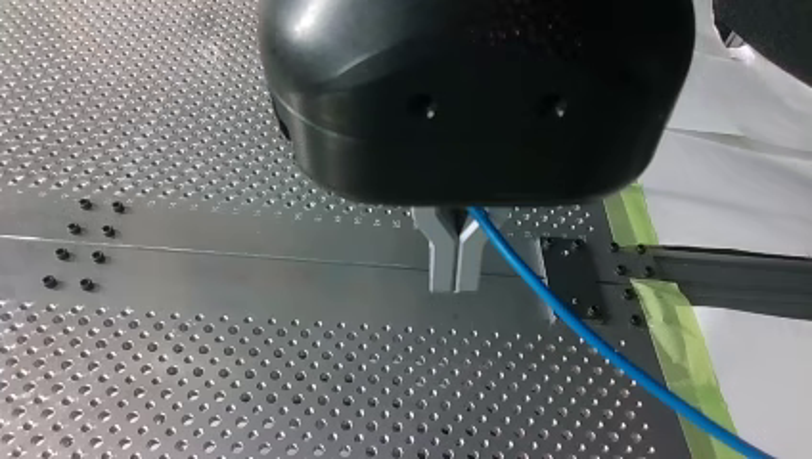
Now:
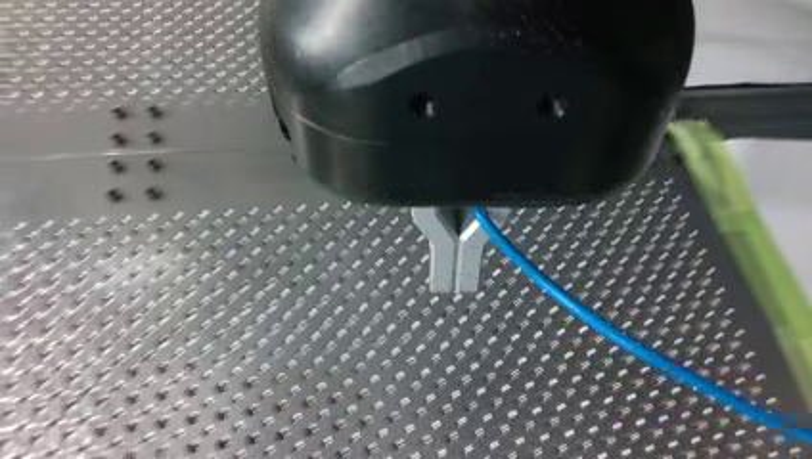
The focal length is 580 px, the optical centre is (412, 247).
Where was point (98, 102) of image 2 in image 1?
[72, 191]
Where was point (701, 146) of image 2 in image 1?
[665, 306]
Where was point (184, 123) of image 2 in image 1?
[145, 220]
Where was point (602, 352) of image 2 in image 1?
out of view
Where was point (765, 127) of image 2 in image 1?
[740, 297]
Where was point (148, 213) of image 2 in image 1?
[79, 302]
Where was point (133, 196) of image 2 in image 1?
[71, 283]
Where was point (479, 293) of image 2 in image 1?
[391, 433]
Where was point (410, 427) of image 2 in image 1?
out of view
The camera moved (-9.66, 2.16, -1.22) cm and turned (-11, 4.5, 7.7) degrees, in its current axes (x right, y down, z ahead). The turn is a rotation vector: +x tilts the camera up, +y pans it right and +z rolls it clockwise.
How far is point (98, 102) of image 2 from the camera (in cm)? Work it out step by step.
In image 1: (72, 191)
Lens distortion: small
Corrected for the turn = (72, 191) rotated by (11, -4.5, -7.7) degrees = (-17, 123)
Parallax in x = -17 - 98 = -115 px
Pixels from centre = -17 - 412 = -429 px
Depth = (focal length * move right - pixels from centre * move ahead) / parallax = (580 * (-9.66) - (-429) * (-1.22)) / (-115) = (-5602.8 - 523.38) / (-115) = -6126.18 / (-115) = 53.3 cm
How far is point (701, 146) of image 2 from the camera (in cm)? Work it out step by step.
In image 1: (665, 306)
Lens distortion: small
Corrected for the turn = (665, 306) rotated by (11, -4.5, -7.7) degrees = (611, 164)
Parallax in x = 611 - 701 = -90 px
Pixels from centre = 611 - 412 = 199 px
Depth = (focal length * move right - pixels from centre * move ahead) / parallax = (580 * (-9.66) - 199 * (-1.22)) / (-90) = (-5602.8 - (-242.78)) / (-90) = -5360.02 / (-90) = 59.6 cm
